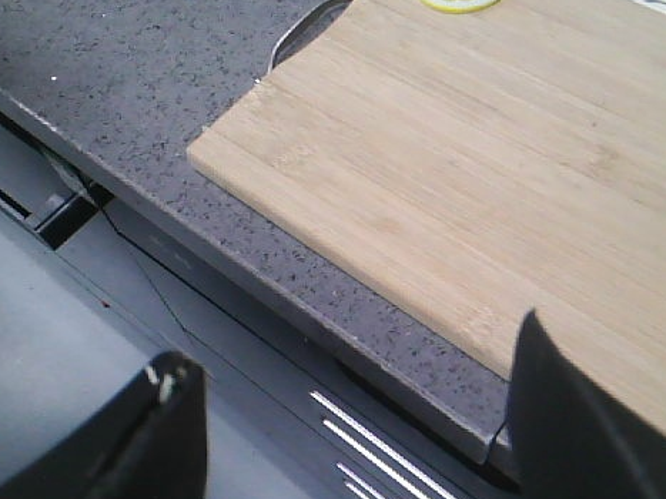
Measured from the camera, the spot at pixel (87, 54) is forty-five centimetres away.
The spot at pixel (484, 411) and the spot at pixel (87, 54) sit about thirty-three centimetres from each other.
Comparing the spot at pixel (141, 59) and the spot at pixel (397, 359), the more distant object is the spot at pixel (141, 59).
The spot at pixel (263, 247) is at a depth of thirty-seven centimetres.
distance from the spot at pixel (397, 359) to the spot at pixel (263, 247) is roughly nine centimetres
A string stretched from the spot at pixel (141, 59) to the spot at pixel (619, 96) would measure twenty-nine centimetres.
